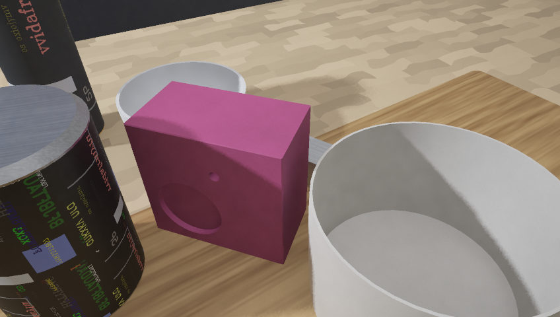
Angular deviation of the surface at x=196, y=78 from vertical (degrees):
13°
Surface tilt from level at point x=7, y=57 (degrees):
90°
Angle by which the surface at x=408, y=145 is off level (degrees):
89°
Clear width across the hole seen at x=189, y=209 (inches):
1.7 in
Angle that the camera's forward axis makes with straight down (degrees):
50°
